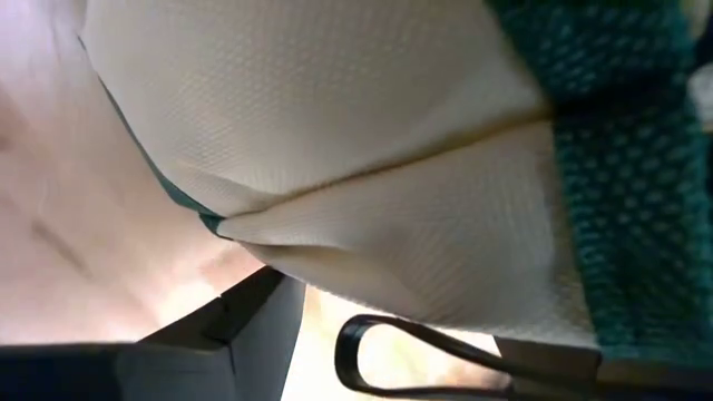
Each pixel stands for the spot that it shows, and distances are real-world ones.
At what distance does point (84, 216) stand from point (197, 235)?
0.104ft

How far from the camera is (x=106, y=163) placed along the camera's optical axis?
0.104 m

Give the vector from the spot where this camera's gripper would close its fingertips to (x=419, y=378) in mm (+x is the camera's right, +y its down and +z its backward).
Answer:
(22, 83, -96)

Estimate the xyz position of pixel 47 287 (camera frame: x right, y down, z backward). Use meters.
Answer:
(-0.091, 0.025, -0.103)

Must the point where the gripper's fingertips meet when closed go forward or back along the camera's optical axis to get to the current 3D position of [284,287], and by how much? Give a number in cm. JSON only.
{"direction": "back", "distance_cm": 2.6}

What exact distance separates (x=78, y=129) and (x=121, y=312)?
5.8 centimetres

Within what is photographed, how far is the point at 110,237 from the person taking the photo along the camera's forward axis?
10.9 cm

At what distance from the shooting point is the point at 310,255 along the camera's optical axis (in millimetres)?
75

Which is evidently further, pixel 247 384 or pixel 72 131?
pixel 72 131

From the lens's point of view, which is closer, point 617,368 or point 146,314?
point 617,368

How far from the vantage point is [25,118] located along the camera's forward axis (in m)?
0.093

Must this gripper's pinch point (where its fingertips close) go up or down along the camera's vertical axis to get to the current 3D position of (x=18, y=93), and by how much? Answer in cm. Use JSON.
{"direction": "up", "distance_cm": 4.6}

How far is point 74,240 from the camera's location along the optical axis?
0.342 ft

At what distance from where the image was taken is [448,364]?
0.713ft

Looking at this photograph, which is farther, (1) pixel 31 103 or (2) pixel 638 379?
(1) pixel 31 103

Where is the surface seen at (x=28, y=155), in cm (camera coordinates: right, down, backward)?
(-8.9, -1.2, -9.5)

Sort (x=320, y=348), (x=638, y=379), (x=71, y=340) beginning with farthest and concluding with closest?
(x=320, y=348) > (x=71, y=340) > (x=638, y=379)

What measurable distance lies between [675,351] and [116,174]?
0.131 m

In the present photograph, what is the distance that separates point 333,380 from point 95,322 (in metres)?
0.103

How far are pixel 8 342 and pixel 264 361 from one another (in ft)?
0.280

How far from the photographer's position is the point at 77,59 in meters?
0.096

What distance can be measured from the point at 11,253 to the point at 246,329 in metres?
0.083

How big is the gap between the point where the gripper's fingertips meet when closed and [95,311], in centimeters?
9.5

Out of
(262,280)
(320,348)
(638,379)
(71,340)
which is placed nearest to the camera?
(638,379)

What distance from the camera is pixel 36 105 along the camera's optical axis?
0.307 feet

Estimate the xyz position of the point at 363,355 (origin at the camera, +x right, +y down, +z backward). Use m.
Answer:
(0.001, 0.076, -0.177)

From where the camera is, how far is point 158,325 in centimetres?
12.2
